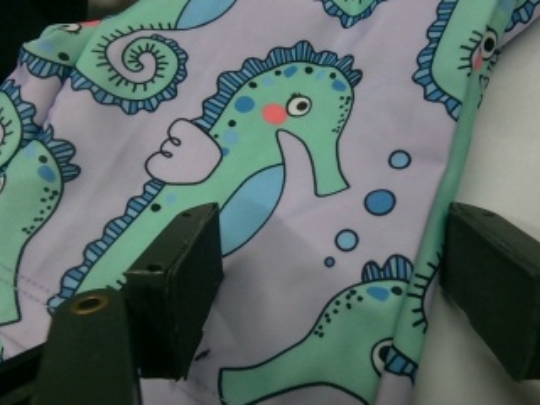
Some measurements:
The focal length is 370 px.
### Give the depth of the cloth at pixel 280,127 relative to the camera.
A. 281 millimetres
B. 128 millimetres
B.

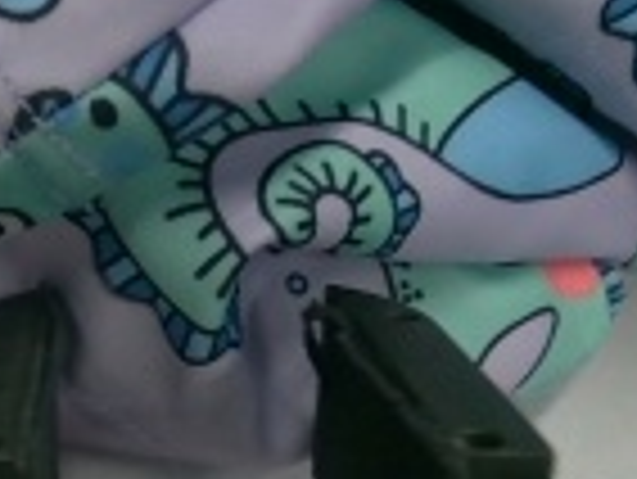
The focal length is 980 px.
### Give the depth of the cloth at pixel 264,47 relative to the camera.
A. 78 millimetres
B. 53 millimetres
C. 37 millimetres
A.

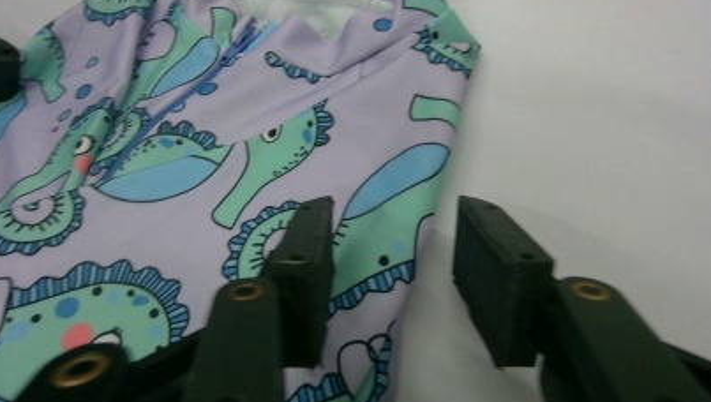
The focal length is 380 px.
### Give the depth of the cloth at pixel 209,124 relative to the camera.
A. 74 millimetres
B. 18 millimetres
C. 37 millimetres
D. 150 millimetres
D.

